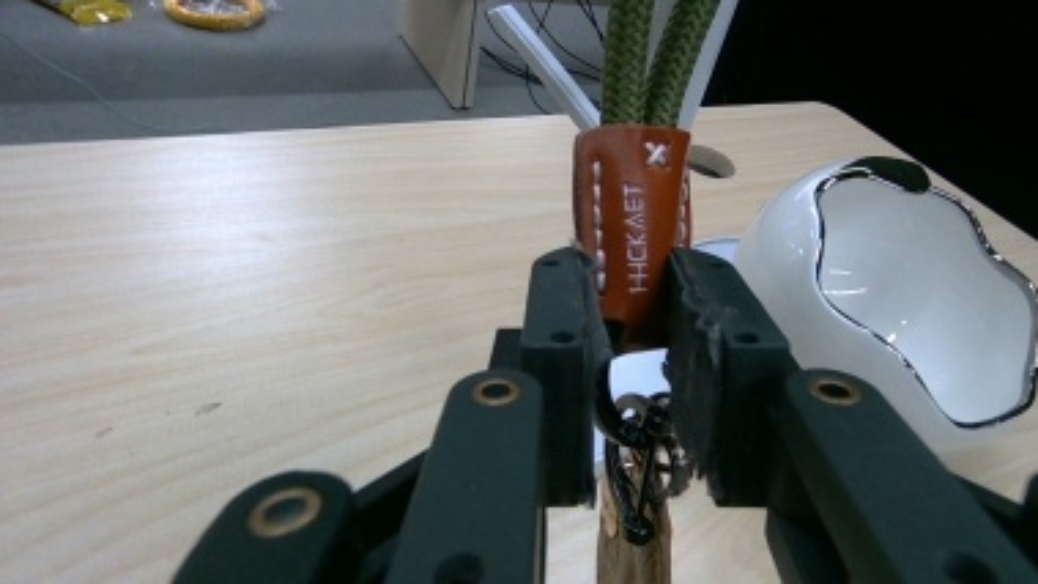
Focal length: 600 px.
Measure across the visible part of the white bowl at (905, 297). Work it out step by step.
Real span: about 12.5 cm
Opposite edges: (795, 183), (1002, 421)
Apparent span = sqrt((1002 - 795)^2 + (421 - 183)^2) = 315 px
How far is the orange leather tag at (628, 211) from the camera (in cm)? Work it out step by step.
Real span: about 3.6 cm
Opposite edges: (626, 327), (631, 124)
Apparent span = sqrt((631 - 626)^2 + (327 - 124)^2) = 203 px
Distance from the camera = focal length * real span / apparent span = 600 * 3.6 / 203 = 10.6 cm
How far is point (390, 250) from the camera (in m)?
0.320
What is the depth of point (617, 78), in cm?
10.8
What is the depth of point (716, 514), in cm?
24.5
